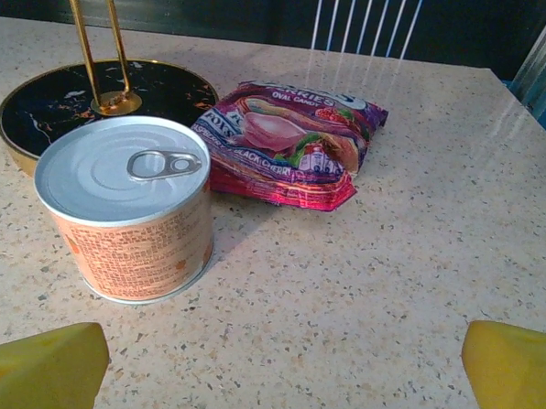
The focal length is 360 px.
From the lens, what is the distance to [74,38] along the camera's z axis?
38.7 centimetres

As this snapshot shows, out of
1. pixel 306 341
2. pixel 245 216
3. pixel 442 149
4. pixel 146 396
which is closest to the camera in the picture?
pixel 146 396

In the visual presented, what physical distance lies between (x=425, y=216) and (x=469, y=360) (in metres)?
0.169

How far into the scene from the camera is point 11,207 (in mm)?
218

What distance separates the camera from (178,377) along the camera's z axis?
159 mm

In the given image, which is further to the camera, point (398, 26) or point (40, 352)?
point (398, 26)

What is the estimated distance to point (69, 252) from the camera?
0.199m

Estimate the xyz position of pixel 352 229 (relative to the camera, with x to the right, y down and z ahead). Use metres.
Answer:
(0.051, 0.016, 0.231)

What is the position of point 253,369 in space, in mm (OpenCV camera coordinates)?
(-9, 76, 164)

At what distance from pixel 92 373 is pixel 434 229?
216 millimetres

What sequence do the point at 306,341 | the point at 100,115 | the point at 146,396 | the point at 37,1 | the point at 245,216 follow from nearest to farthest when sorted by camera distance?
the point at 146,396, the point at 306,341, the point at 245,216, the point at 100,115, the point at 37,1

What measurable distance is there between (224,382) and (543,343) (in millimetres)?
127

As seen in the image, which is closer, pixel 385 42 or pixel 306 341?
pixel 306 341

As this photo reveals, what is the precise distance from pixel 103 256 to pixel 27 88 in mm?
201

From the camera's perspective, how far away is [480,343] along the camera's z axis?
85 millimetres

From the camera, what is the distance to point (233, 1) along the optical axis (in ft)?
1.311

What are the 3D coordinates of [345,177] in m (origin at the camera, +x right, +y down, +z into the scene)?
(0.042, -0.016, 0.208)

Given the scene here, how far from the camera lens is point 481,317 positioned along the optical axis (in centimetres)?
19.7

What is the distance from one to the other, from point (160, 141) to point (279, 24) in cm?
30.2

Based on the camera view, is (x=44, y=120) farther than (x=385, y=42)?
No

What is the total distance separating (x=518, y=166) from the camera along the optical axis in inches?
11.79

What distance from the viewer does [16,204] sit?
220mm

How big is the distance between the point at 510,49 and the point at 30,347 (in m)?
0.535
